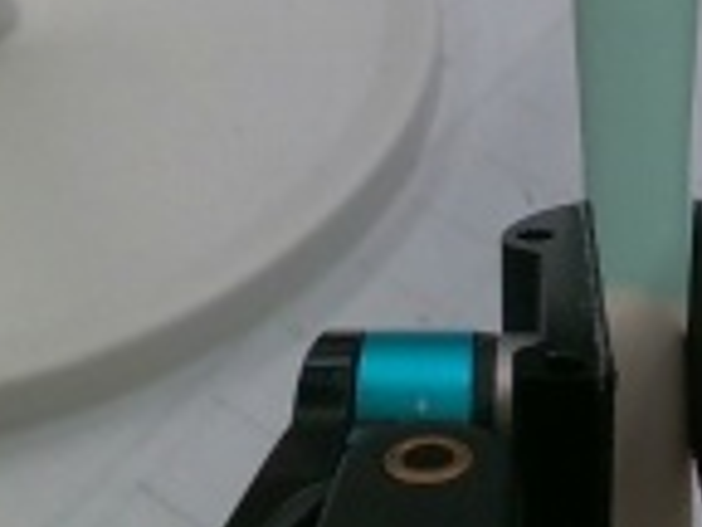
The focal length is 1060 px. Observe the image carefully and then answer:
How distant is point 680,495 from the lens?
0.097 metres

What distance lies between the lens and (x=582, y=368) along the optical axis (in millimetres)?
78

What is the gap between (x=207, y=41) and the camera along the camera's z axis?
0.248 m

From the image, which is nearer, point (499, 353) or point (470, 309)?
point (499, 353)

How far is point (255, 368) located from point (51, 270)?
1.63 inches

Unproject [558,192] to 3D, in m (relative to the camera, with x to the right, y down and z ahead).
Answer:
(0.045, -0.015, 0.224)

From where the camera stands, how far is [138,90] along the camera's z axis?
238 millimetres

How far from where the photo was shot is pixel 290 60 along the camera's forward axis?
0.241 meters

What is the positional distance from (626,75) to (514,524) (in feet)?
0.192

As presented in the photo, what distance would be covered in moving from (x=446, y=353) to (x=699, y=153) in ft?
0.527

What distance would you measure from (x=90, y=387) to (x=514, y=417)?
0.432 ft

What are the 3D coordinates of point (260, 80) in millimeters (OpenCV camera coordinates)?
(-18, -40, 238)

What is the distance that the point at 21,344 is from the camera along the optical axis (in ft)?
0.647

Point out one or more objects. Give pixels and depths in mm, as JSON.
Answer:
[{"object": "handle", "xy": [631, 2], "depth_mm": 114}]

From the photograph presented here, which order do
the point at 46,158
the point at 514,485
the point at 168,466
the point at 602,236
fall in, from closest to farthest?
the point at 514,485, the point at 602,236, the point at 168,466, the point at 46,158

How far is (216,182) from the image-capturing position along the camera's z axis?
21.9cm

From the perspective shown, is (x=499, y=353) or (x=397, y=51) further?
(x=397, y=51)

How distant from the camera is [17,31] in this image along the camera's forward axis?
0.254 meters
